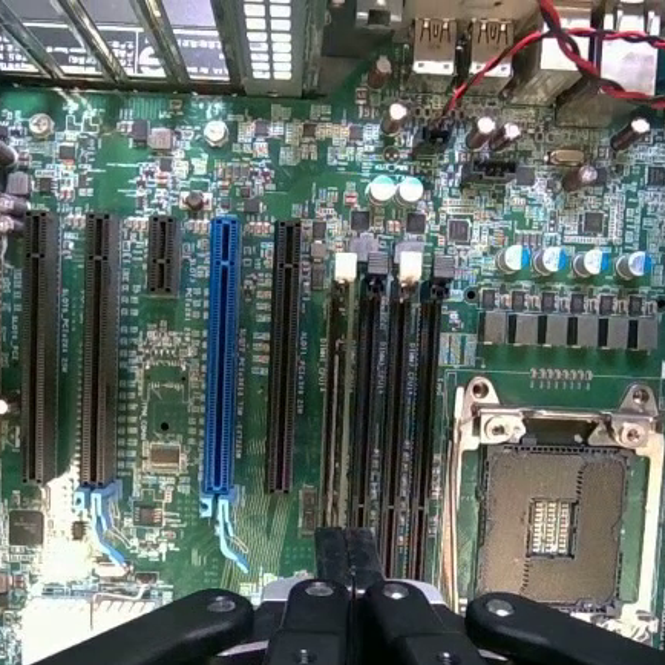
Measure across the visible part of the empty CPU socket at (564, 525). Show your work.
Real size ≈ 4.9 cm
Endpoints: (482, 518), (619, 530)
Size in pixels = √((619 − 482)² + (530 − 518)²) = 138 px
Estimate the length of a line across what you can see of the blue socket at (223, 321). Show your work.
Real size ≈ 8.9 cm
Endpoints: (217, 495), (227, 217)
Size in pixels = √((227 − 217)² + (495 − 217)²) = 278 px
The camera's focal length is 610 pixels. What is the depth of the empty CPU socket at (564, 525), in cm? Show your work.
Distance = focal length × real size / size in pixels = 610 × 4.9 / 138 = 21.7 cm
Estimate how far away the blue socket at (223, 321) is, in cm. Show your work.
Distance = focal length × real size / size in pixels = 610 × 8.9 / 278 = 19.5 cm
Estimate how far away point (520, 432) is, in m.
0.205
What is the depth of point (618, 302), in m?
0.204
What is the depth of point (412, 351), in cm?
20.3
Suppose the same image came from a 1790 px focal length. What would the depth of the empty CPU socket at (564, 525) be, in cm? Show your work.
Distance = focal length × real size / size in pixels = 1790 × 4.9 / 138 = 63.6 cm
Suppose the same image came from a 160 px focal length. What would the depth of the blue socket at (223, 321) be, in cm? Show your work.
Distance = focal length × real size / size in pixels = 160 × 8.9 / 278 = 5.1 cm
